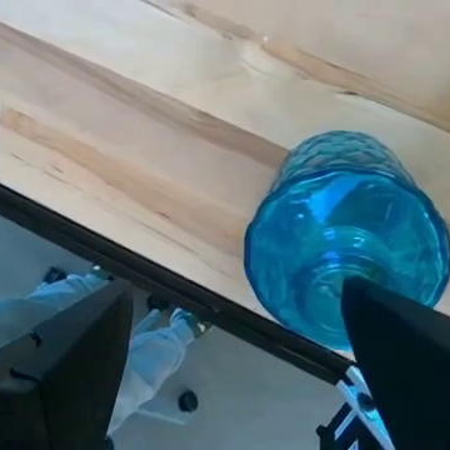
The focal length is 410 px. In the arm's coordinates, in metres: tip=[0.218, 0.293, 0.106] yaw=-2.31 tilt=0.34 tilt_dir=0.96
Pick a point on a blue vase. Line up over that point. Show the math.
Blue vase: at (346, 238)
Spot straight below the gripper: (256, 261)
Gap right in the image: about 0.025 m
Gap up in the image: about 0.012 m
Image right, in the arm's axes = (cos(yaw), sin(yaw)) = (cos(-2.31), sin(-2.31)) = (-0.674, -0.739)
Image up, in the arm's axes = (-sin(yaw), cos(yaw)) = (0.739, -0.674)
Move = gap right * image right + gap up * image up = 0.025 * (-0.674, -0.739) + 0.012 * (0.739, -0.674) = (-0.008, -0.027) m
Goal = tip + move = (0.218, 0.293) + (-0.008, -0.027) = (0.210, 0.266) m
Length of the move = sqrt((-0.008)^2 + (-0.027)^2) = 0.028 m
Lined up to begin with (within 0.02 m)? 0.028 >= 0.02, so no
